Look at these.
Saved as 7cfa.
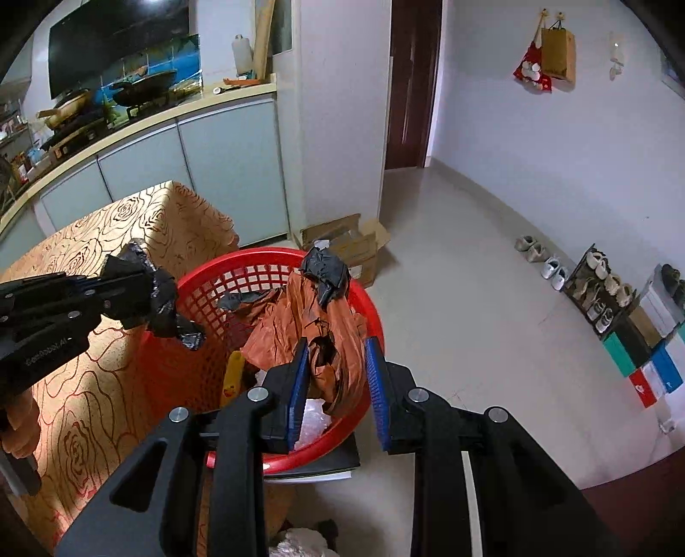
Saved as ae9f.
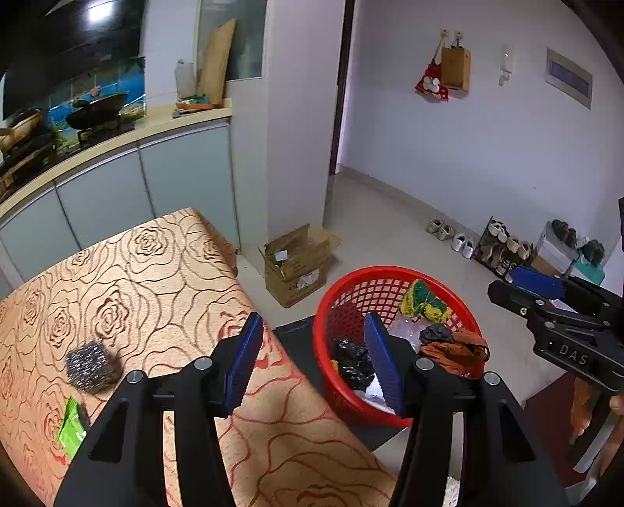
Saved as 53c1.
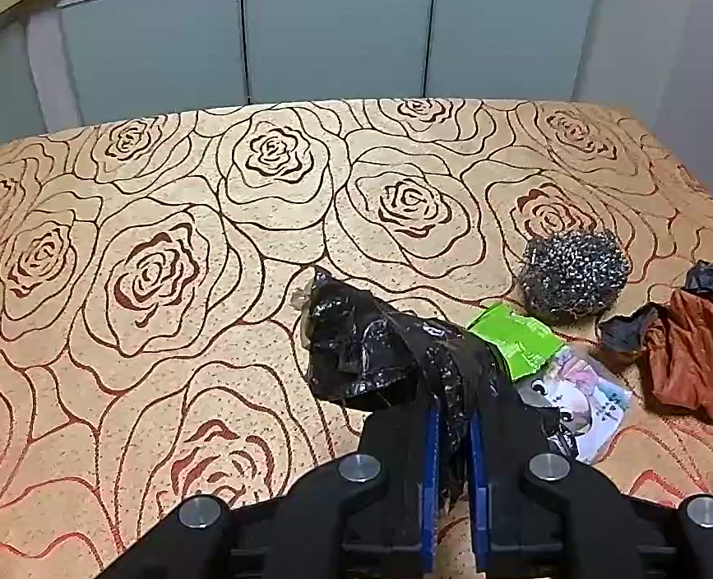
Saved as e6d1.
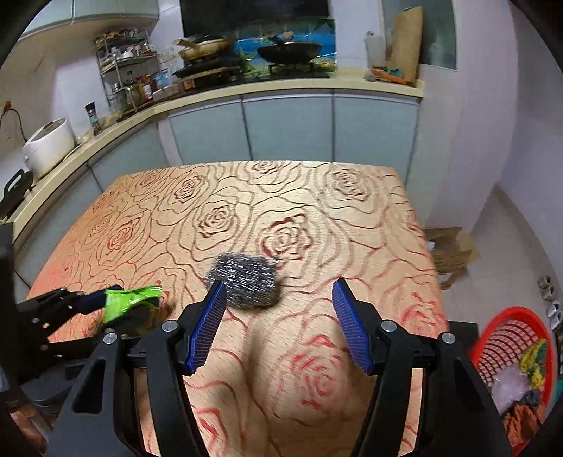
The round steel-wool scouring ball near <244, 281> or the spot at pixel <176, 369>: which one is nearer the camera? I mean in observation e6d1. The spot at pixel <176, 369>.
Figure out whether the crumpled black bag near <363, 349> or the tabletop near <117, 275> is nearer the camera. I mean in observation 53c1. The crumpled black bag.
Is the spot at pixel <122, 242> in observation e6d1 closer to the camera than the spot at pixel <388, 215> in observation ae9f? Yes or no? Yes.
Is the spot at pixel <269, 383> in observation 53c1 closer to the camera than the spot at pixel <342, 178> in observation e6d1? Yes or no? Yes.
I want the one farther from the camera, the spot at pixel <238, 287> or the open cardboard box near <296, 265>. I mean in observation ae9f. The open cardboard box near <296, 265>.
